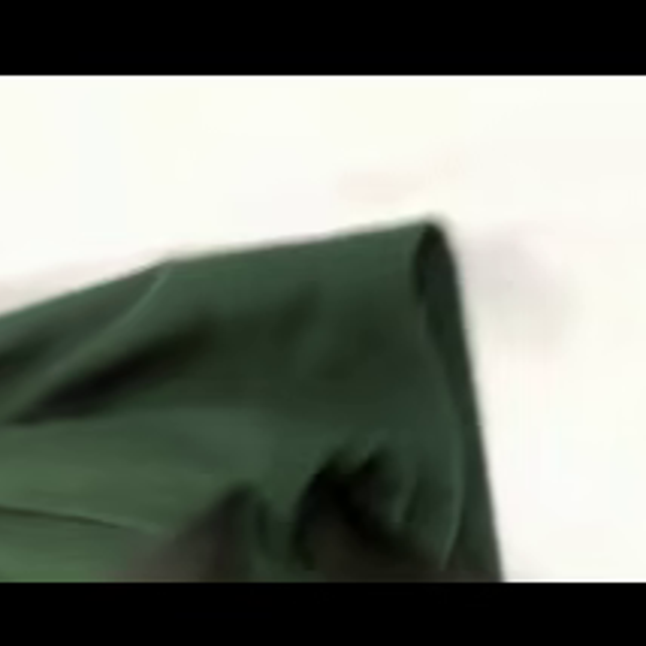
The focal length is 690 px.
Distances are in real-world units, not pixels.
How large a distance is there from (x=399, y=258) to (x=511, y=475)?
0.066 metres

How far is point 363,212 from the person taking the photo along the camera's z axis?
0.640ft

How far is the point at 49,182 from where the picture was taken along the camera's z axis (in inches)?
10.26

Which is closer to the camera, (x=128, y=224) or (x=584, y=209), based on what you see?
(x=584, y=209)

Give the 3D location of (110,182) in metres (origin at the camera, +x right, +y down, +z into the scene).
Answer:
(-0.075, -0.050, 0.244)

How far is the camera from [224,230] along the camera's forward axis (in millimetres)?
223

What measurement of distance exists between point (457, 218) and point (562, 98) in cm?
3.6

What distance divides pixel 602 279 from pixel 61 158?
19.0 centimetres

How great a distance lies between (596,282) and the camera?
0.167 meters

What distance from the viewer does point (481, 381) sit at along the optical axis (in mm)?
187

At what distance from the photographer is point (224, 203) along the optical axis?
8.66 inches

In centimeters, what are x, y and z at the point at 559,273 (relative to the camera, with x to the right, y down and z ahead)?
(5.6, -1.2, 17.0)

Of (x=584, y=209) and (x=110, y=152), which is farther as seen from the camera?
(x=110, y=152)

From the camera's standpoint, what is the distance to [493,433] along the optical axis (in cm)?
18.8

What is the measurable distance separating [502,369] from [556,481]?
0.033 m

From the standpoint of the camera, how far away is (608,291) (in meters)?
0.167

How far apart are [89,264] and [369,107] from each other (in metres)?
0.129

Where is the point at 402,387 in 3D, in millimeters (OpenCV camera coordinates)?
(22, 18, 195)

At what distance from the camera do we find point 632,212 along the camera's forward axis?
0.161m

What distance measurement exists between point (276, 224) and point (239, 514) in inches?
3.55
